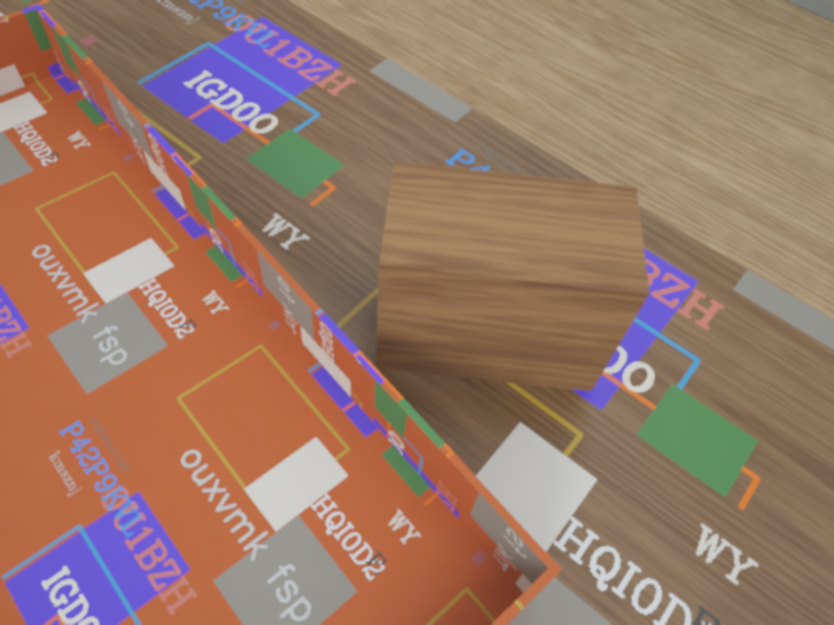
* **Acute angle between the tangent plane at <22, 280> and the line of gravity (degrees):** 90
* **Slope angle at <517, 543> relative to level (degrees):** 89
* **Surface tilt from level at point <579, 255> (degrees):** 0
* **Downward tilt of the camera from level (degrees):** 56
